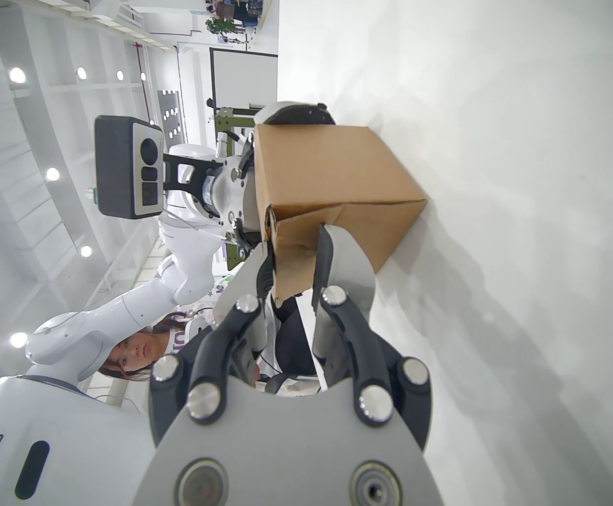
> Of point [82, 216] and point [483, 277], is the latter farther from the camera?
no
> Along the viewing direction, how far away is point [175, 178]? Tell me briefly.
Roughly 21.2 cm from the viewpoint.
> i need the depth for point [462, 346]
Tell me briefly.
Depth: 9.7 cm.
